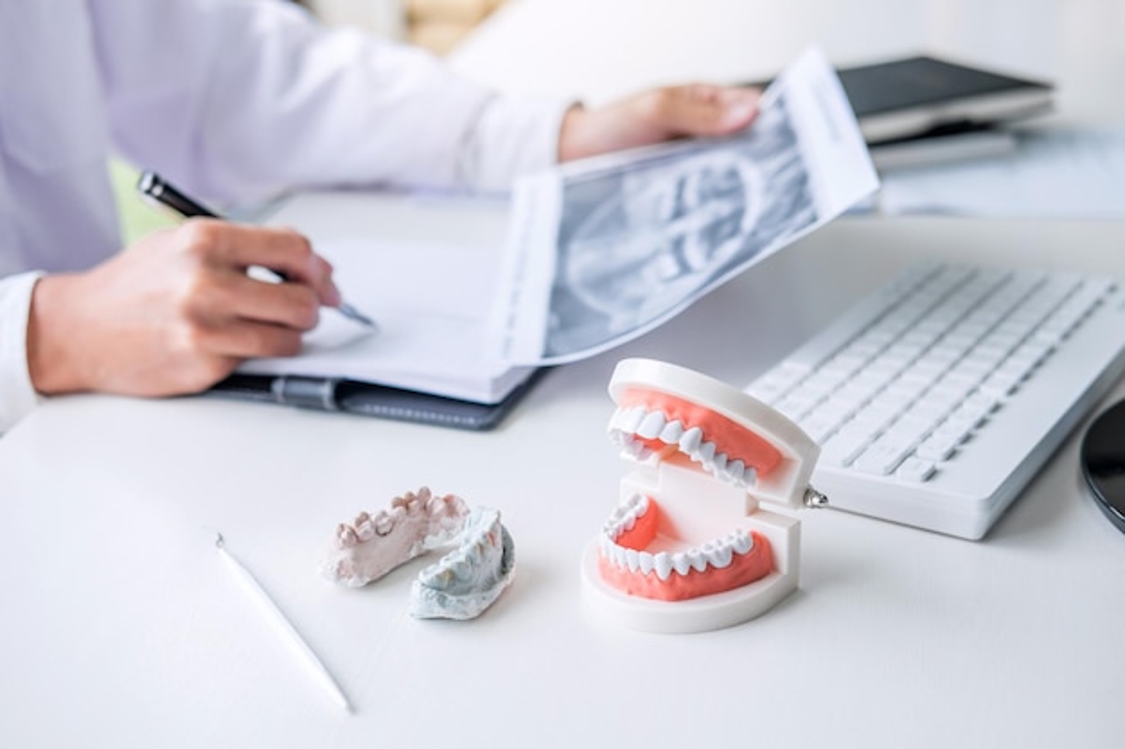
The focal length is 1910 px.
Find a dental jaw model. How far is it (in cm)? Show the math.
Location: (698, 503)
Edge pixels: (683, 629), (708, 378)
Size in the image = √((708 − 683)² + (629 − 378)²) = 252 px
Real size ≈ 8.5 cm
Distance from the camera = focal length × real size ÷ size in the image = 1910 × 8.5 ÷ 252 = 64.4 cm
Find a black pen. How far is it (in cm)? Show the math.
Location: (200, 211)
Edge pixels: (141, 176), (376, 329)
Size in the image = √((376 − 141)² + (329 − 176)²) = 280 px
Real size ≈ 12.3 cm
Distance from the camera = focal length × real size ÷ size in the image = 1910 × 12.3 ÷ 280 = 83.9 cm
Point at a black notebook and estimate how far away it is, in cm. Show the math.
Location: (410, 311)
Edge pixels: (345, 412), (464, 196)
Size in the image = √((464 − 345)² + (412 − 196)²) = 247 px
Real size ≈ 11.1 cm
Distance from the camera = focal length × real size ÷ size in the image = 1910 × 11.1 ÷ 247 = 85.8 cm
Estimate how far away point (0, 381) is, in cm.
82.7
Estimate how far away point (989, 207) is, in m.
0.972
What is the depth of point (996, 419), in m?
0.723
